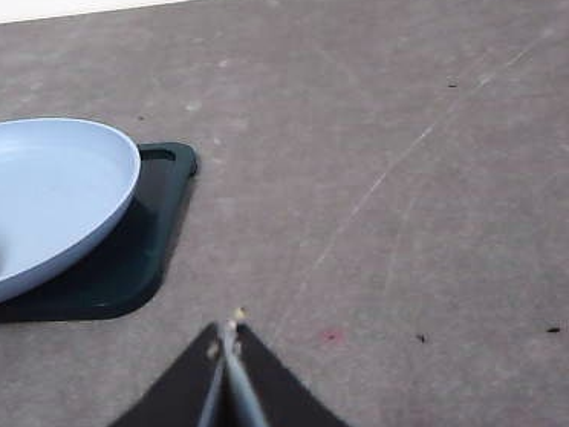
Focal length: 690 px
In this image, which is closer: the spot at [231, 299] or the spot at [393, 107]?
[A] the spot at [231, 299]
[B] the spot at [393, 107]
[A] the spot at [231, 299]
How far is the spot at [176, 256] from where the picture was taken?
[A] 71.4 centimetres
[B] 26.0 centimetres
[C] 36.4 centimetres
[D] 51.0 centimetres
[C] 36.4 centimetres
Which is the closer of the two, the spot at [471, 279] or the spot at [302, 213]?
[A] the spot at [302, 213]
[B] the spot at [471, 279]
[B] the spot at [471, 279]
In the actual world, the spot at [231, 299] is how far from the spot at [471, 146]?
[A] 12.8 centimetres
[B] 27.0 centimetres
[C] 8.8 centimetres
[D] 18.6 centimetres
[D] 18.6 centimetres
